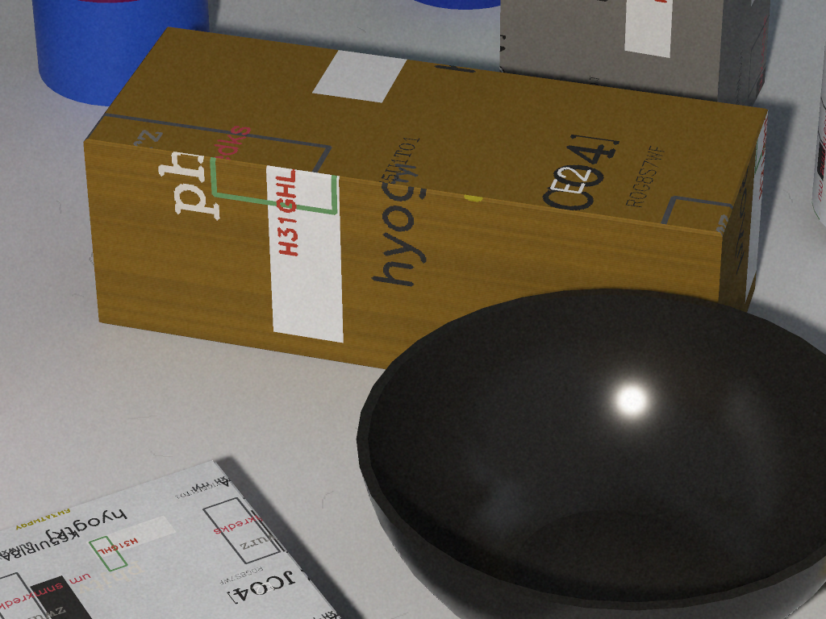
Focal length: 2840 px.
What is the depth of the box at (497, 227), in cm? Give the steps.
Real size ≈ 20.1 cm
Edge pixels: (85, 171), (756, 263)
Apparent size = √((756 - 85)² + (263 - 171)²) = 677 px
Distance = focal length × real size / apparent size = 2840 × 20.1 / 677 = 84.3 cm
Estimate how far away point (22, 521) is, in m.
0.783
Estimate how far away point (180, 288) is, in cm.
84.3
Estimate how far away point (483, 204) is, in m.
0.795
